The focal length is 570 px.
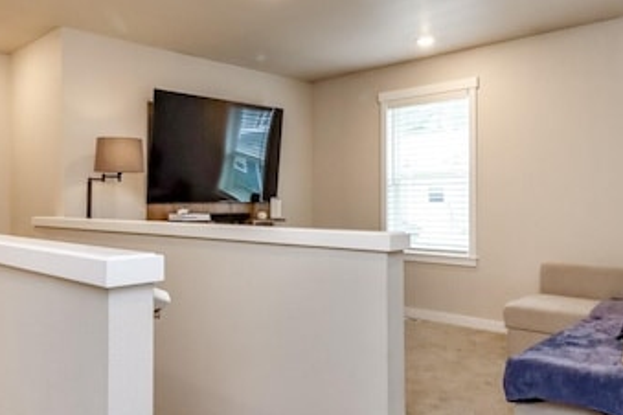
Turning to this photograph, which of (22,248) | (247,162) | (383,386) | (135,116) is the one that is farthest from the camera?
(247,162)

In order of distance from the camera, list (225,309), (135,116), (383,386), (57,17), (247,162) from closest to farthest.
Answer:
(383,386) → (225,309) → (57,17) → (135,116) → (247,162)

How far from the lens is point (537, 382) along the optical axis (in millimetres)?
2417

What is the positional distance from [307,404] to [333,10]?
262 centimetres

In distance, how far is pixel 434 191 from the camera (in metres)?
5.24

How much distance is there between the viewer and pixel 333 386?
2198 millimetres

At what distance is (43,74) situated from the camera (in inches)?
162

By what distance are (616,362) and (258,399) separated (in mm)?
1452

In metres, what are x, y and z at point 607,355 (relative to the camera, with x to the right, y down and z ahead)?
(1.20, 0.61, 2.52)

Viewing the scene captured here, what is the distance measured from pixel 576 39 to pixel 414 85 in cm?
131

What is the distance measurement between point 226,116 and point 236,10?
1.40 meters

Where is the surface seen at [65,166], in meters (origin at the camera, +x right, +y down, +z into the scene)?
(-1.78, -0.30, 3.91)

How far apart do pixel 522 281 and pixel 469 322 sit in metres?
0.58

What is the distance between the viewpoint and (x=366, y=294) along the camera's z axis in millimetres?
2070

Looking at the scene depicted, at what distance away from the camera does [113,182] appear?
4.25m

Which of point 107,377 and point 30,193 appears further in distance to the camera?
point 30,193

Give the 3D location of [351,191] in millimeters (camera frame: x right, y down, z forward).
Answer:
(376, -157, 5812)

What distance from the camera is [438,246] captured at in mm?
5231

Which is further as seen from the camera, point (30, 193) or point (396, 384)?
point (30, 193)

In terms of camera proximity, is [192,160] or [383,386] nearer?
[383,386]

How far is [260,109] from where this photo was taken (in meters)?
5.38

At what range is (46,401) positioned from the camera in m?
1.35

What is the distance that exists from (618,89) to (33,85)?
14.1 feet
